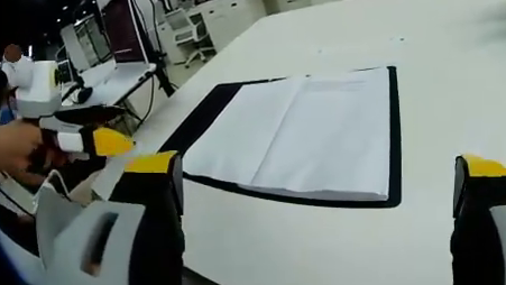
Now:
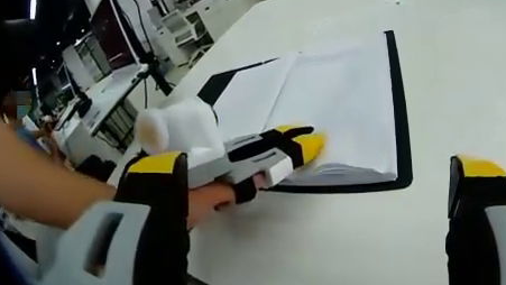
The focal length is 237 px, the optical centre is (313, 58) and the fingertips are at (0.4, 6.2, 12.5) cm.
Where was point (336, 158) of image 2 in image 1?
[333, 179]
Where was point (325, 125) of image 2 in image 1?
[326, 149]
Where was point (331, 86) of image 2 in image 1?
[334, 114]
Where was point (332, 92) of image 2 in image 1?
[335, 119]
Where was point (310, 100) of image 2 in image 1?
[314, 124]
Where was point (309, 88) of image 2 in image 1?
[313, 113]
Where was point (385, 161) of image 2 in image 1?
[378, 183]
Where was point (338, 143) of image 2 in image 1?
[336, 166]
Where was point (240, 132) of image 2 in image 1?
[243, 147]
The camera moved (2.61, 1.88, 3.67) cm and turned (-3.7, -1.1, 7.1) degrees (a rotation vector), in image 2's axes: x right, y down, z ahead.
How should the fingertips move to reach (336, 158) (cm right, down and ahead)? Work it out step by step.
Same point in image 1: (333, 179)
Lens distortion: too large to triangulate
Depth by eye ≈ 23.8 cm
Right of the camera ≈ 2.5 cm
Down from the camera ≈ 10.8 cm
From the fingertips = (right, down, depth) − fingertips = (2.5, 10.8, 23.8) − (0.4, 6.2, 12.5) = (2.1, 4.6, 11.3) cm
Would the fingertips close on that exact spot? no
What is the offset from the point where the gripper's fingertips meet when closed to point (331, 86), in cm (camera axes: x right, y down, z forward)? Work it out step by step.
Same point in image 1: (334, 114)
Lens distortion: too large to triangulate
Depth by eye ≈ 35.9 cm
Right of the camera ≈ 2.7 cm
Down from the camera ≈ 4.4 cm
From the fingertips = (right, down, depth) − fingertips = (2.7, 4.4, 35.9) − (0.4, 6.2, 12.5) = (2.3, -1.8, 23.4) cm
Would the fingertips close on that exact spot? no
